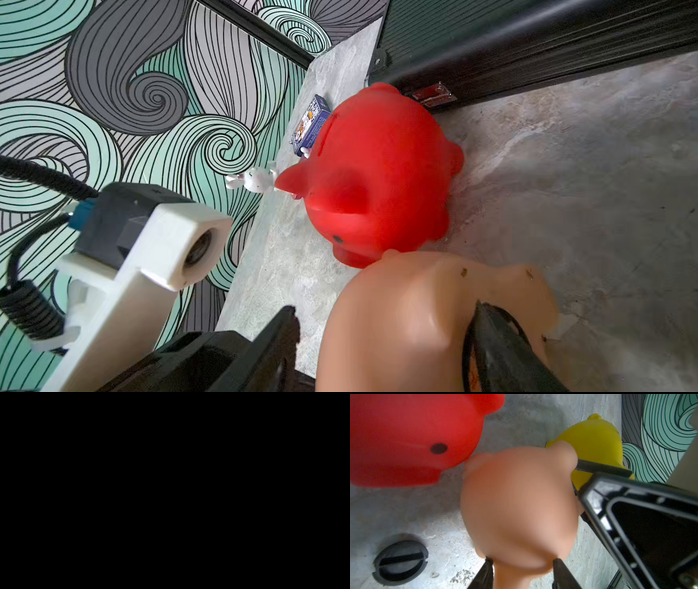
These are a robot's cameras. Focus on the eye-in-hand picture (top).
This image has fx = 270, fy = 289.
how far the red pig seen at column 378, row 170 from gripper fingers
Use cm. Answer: 8.2 centimeters.
